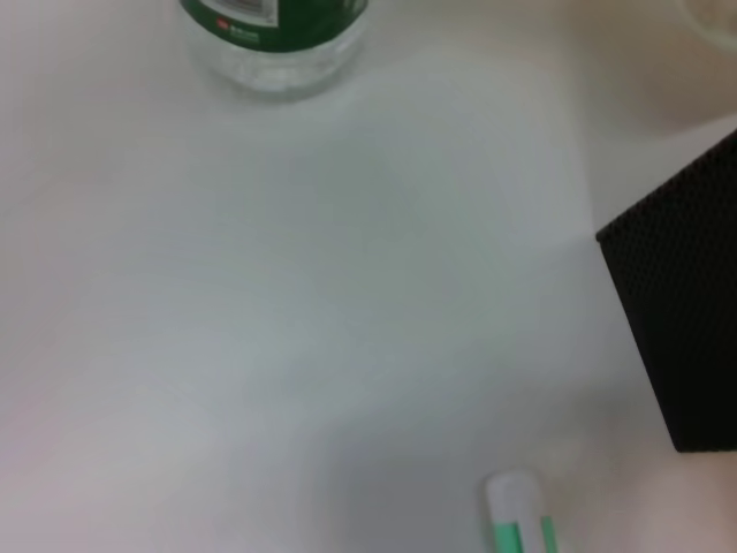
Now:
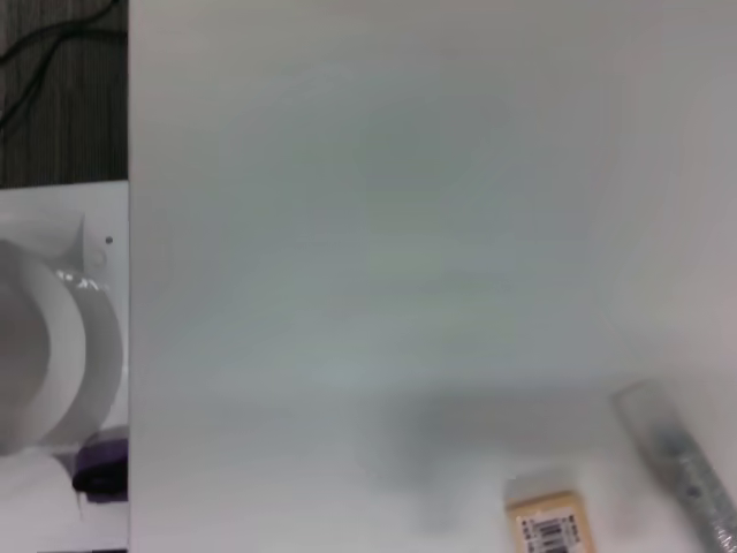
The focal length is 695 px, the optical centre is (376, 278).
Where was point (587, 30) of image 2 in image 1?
[47, 261]
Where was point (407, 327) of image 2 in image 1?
out of view
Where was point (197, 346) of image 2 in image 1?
out of view
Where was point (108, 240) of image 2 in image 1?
out of view
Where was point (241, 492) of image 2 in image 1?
out of view
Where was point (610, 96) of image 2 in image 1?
[92, 339]
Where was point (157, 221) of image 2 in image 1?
out of view
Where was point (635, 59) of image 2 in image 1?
[115, 283]
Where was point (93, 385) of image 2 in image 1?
out of view
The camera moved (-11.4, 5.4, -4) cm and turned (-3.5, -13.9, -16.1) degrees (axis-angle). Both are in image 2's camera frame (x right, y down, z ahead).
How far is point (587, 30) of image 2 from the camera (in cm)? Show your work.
Match in image 1: (47, 261)
Lens distortion: small
Corrected for the turn = (47, 261) rotated by (3.5, 13.9, 16.1) degrees = (254, 160)
Parallax in x = 254 - 587 = -333 px
Pixels from centre = 254 - 376 = -122 px
Depth = (focal length * move right - pixels from centre * move ahead) / parallax = (695 * (-11.4) - (-122) * (-4)) / (-333) = (-7923 - 488) / (-333) = -8411 / (-333) = 25.3 cm
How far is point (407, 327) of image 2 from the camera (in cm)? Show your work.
Match in image 1: out of view, so can't triangulate
Estimated depth ~ 23.7 cm
